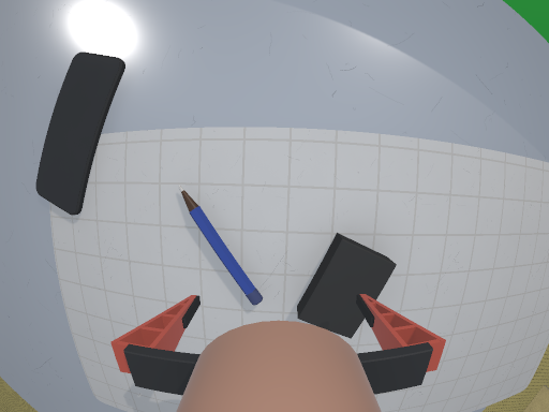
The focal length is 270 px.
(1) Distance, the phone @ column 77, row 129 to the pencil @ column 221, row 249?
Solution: 16.8 centimeters
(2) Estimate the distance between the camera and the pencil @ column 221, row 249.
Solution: 19.3 centimeters
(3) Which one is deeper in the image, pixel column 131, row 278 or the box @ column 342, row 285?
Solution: pixel column 131, row 278
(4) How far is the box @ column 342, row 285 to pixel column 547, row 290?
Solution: 28.4 centimeters
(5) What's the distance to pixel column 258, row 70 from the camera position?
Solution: 18.7 centimeters
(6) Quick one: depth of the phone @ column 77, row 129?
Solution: 18.9 centimeters
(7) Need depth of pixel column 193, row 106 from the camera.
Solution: 19.2 centimeters
